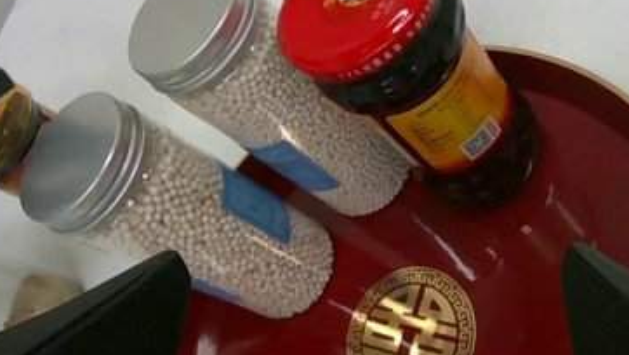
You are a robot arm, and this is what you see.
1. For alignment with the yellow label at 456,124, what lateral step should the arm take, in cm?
About 3.0 centimetres right.
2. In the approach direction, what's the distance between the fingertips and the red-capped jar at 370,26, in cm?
Looks like 11.1 centimetres.
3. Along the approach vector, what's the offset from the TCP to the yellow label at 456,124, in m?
It's 0.114 metres.
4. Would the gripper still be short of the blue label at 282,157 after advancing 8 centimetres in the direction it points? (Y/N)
Y
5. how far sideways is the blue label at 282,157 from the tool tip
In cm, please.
I'd say 4.7 centimetres left.
